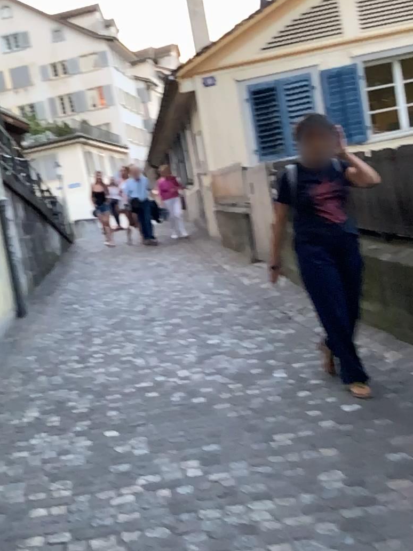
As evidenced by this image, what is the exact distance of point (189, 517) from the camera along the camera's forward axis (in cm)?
337

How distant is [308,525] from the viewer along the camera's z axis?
10.4ft

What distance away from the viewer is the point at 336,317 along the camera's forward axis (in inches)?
194

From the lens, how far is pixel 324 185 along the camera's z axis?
16.0 feet

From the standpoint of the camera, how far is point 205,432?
4.45 meters

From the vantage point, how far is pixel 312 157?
4.79m
